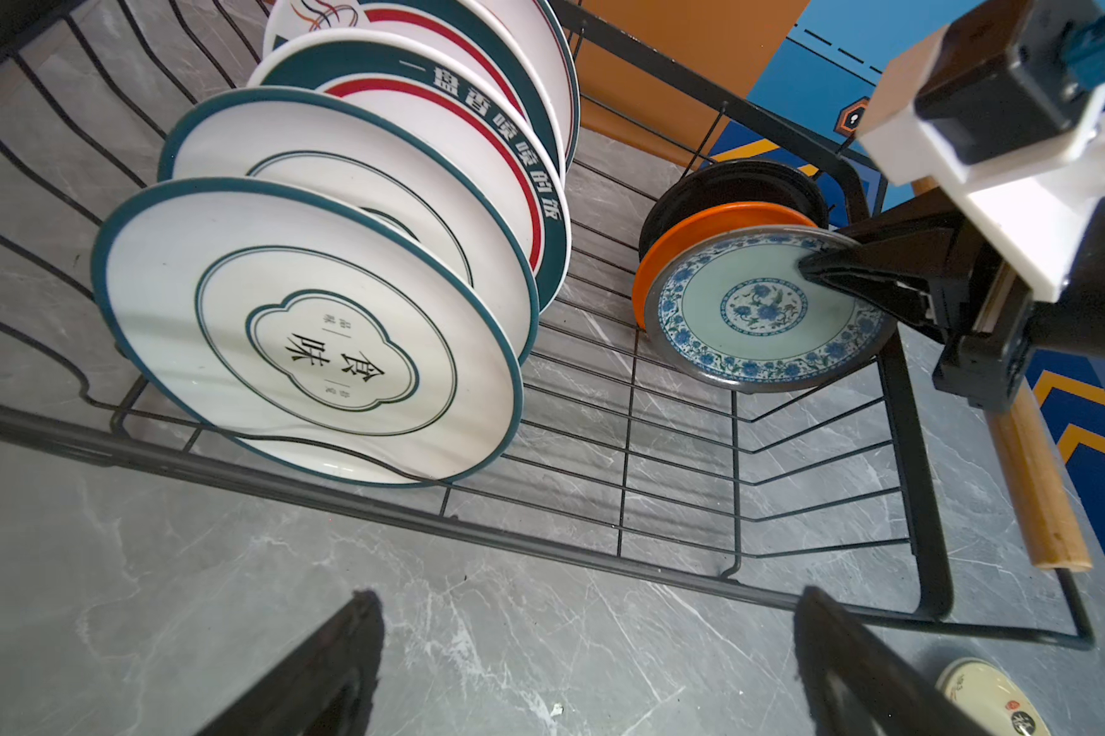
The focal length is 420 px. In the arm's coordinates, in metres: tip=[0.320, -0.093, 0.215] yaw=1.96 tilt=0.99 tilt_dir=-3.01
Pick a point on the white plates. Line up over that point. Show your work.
White plates: pixel (314, 329)
Where the gripper would land: (464, 611)
Offset right in the image ~ -0.096 m
Offset up in the image ~ 0.111 m
Image right, in the arm's axes = (cos(yaw), sin(yaw)) = (cos(1.96), sin(1.96)) = (-0.379, 0.925)
Image up, in the arm's axes = (-sin(yaw), cos(yaw)) = (-0.925, -0.379)
Move = offset right * image right + offset up * image up = -0.096 * (-0.379, 0.925) + 0.111 * (-0.925, -0.379) = (-0.066, -0.131) m
Target = tip + move = (0.320, -0.093) + (-0.066, -0.131) = (0.254, -0.224) m
Length of the move = sqrt((-0.066)**2 + (-0.131)**2) = 0.147 m
Lined up before moving (within 0.02 m)? 0.147 >= 0.02, so no
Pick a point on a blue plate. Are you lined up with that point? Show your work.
Blue plate: pixel (762, 314)
Where the gripper would land: (464, 611)
Offset right in the image ~ 0.162 m
Offset up in the image ~ 0.169 m
Image right, in the arm's axes = (cos(yaw), sin(yaw)) = (cos(1.96), sin(1.96)) = (-0.379, 0.925)
Image up, in the arm's axes = (-sin(yaw), cos(yaw)) = (-0.925, -0.379)
Move = offset right * image right + offset up * image up = 0.162 * (-0.379, 0.925) + 0.169 * (-0.925, -0.379) = (-0.218, 0.086) m
Target = tip + move = (0.320, -0.093) + (-0.218, 0.086) = (0.102, -0.007) m
Length of the move = sqrt((-0.218)**2 + 0.086**2) = 0.234 m
Lined up (within 0.02 m)? 0.234 >= 0.02, so no
